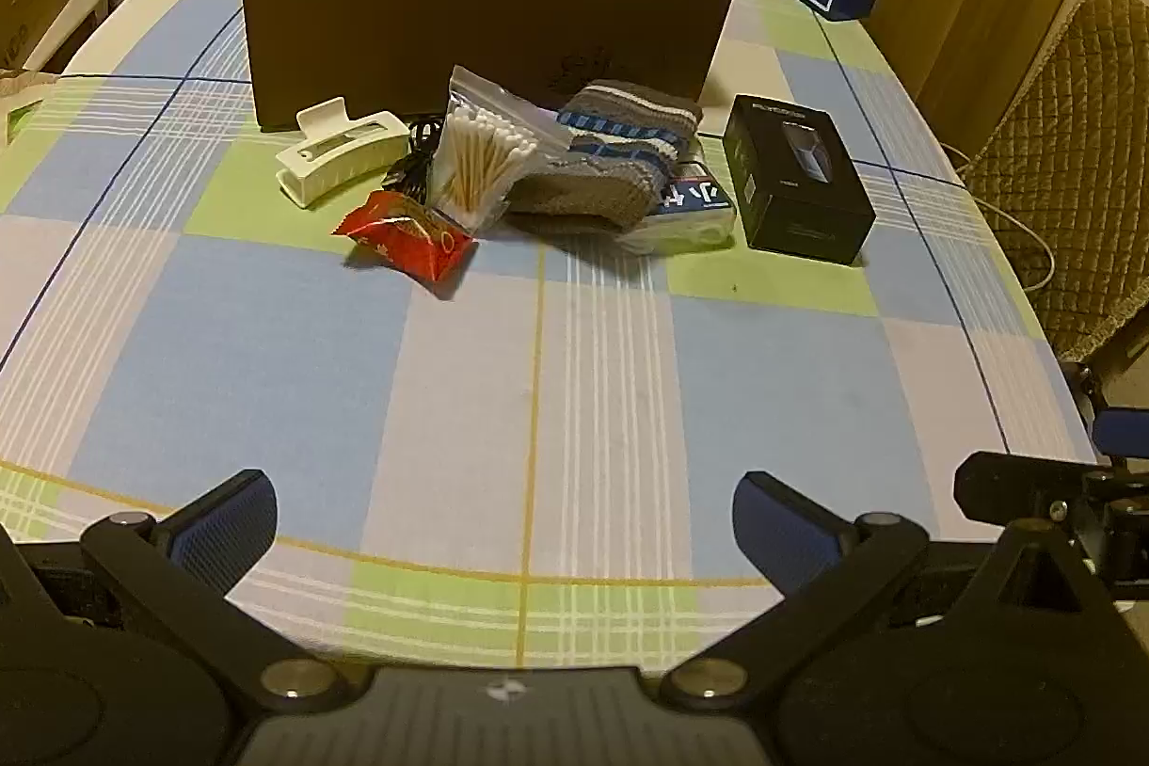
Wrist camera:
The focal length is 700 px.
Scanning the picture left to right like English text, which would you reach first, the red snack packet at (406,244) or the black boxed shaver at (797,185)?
the red snack packet
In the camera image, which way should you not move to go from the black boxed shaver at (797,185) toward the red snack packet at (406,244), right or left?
right
